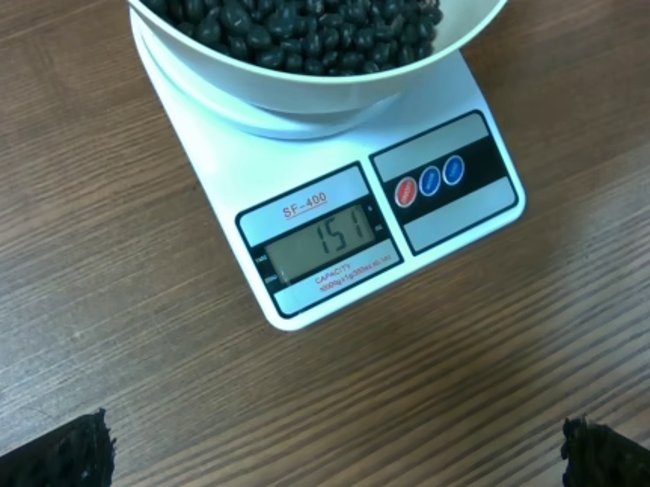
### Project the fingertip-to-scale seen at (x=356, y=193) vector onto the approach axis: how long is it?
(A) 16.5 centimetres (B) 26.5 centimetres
(A) 16.5 centimetres

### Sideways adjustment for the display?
left: 0.6 centimetres

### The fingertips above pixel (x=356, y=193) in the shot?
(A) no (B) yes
(A) no

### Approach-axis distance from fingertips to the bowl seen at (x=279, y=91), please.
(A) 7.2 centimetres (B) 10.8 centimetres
(B) 10.8 centimetres

